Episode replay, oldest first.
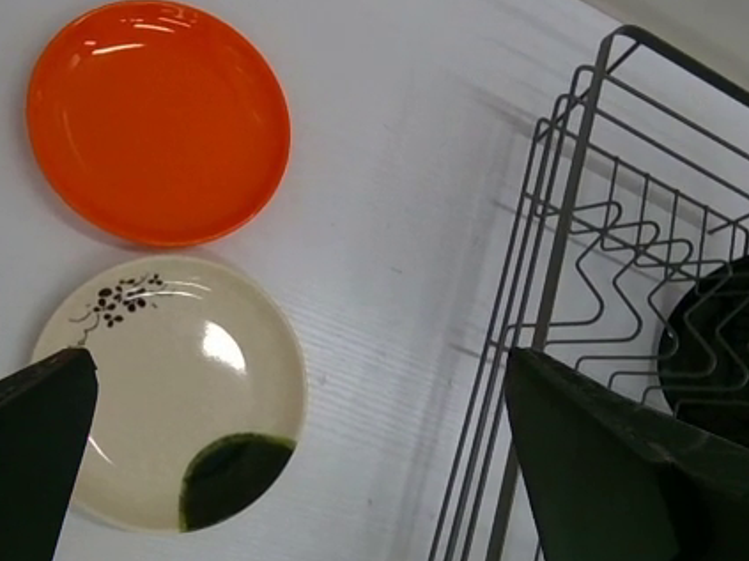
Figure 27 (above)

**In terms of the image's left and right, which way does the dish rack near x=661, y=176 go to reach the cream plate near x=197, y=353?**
Left

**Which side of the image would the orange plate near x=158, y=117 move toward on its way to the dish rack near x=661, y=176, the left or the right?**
Right

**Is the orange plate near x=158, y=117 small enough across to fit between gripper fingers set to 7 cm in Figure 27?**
No

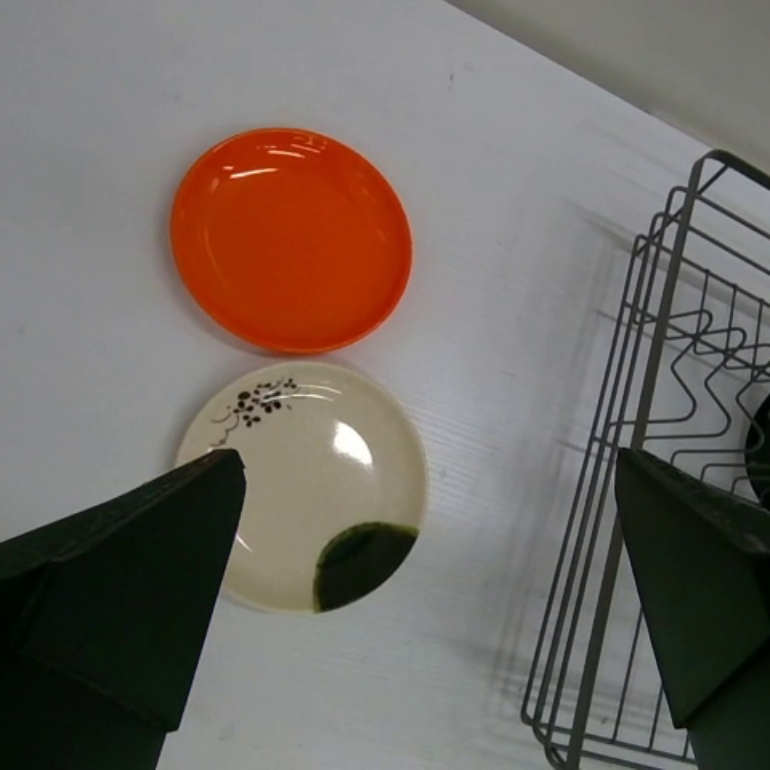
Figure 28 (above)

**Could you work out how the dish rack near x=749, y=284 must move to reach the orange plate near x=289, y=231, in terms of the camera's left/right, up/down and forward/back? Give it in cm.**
Left: 37.1 cm, up: 0.9 cm, back: 14.3 cm

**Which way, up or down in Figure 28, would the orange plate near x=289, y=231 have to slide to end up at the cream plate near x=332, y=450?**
Down

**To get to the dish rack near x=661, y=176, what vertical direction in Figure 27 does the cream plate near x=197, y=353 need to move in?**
Up

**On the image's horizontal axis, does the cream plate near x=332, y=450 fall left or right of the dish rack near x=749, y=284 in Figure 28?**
Left

